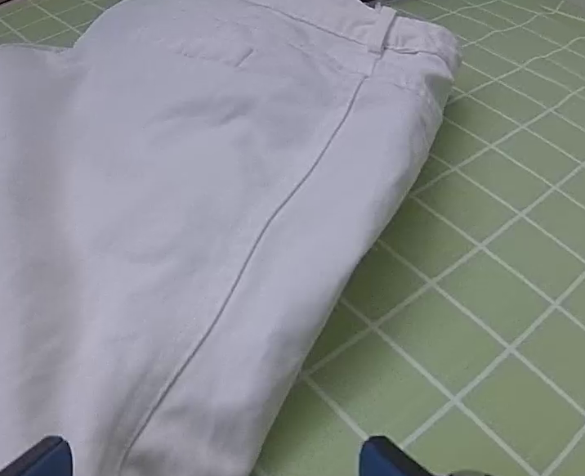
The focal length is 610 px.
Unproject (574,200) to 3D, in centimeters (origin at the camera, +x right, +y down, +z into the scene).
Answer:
(16.2, -2.4, 32.5)

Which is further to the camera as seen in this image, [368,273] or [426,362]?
[368,273]

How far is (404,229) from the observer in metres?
0.302

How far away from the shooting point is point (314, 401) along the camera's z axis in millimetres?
231

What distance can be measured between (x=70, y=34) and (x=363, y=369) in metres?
0.390

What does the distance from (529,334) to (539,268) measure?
43 millimetres

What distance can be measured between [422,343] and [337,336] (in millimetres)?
36

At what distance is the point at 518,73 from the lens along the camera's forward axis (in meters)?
0.433

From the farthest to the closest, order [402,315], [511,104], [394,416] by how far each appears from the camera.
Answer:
[511,104]
[402,315]
[394,416]

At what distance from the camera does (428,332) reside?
0.256 metres

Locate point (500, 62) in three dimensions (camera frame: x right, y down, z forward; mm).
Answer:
(163, -137, 444)

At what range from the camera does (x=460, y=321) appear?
26.1 centimetres

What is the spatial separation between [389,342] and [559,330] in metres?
0.082

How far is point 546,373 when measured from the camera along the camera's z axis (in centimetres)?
24.1

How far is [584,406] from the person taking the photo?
0.755 ft

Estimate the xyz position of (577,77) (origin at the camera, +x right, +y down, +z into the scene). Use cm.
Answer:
(22.7, -13.0, 43.7)

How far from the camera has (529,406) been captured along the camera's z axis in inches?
9.07

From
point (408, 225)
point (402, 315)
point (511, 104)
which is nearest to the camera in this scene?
point (402, 315)

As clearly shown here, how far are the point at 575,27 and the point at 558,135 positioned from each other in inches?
8.49

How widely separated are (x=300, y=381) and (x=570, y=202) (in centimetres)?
19.5

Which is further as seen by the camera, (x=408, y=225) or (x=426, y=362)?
(x=408, y=225)

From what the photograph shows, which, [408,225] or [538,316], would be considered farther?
[408,225]

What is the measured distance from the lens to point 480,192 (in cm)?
32.6
